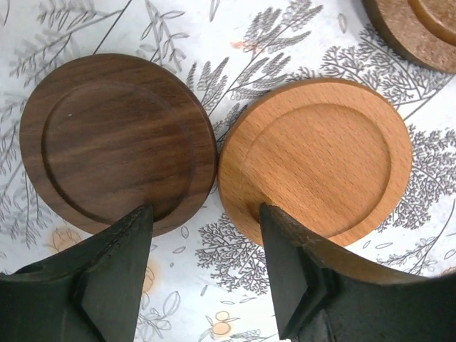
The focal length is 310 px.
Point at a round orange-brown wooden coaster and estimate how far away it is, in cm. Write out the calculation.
Location: (315, 160)
Edges: (220, 160), (410, 163)
Apparent size = √((410 − 220)² + (163 − 160)²) = 190 px
Physical size ≈ 8.8 cm
Distance = focal length × physical size ÷ apparent size = 310 × 8.8 ÷ 190 = 14.4 cm
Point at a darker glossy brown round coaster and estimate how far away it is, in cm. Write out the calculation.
Location: (117, 137)
Edges: (20, 142), (215, 146)
Apparent size = √((215 − 20)² + (146 − 142)²) = 195 px
Physical size ≈ 8.7 cm
Distance = focal length × physical size ÷ apparent size = 310 × 8.7 ÷ 195 = 13.8 cm
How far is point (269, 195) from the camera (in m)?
0.147
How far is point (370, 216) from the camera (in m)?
0.153
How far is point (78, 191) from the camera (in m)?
0.147
